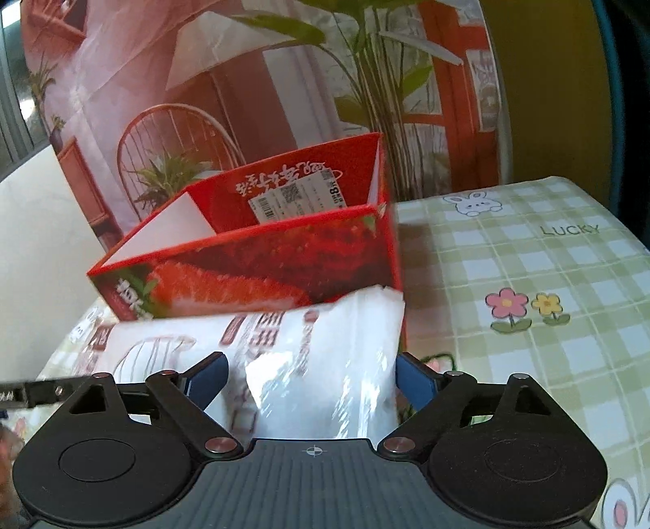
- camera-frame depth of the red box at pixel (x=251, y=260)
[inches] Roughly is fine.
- It's about 8 inches away.
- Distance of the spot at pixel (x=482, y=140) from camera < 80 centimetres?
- Yep.
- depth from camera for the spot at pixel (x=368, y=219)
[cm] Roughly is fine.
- Around 16 centimetres.
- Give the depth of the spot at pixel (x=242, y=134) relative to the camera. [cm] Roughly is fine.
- The spot at pixel (x=242, y=134) sits about 54 centimetres away.
